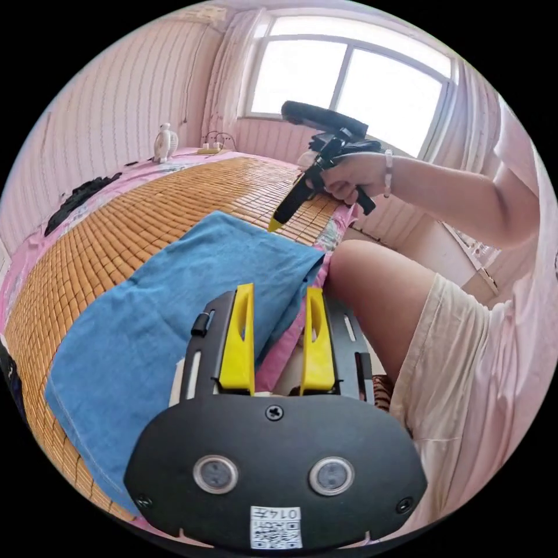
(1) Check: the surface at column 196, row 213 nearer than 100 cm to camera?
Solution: yes
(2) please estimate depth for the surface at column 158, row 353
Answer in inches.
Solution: 7.4 in
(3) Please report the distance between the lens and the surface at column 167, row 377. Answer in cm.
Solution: 17.3 cm
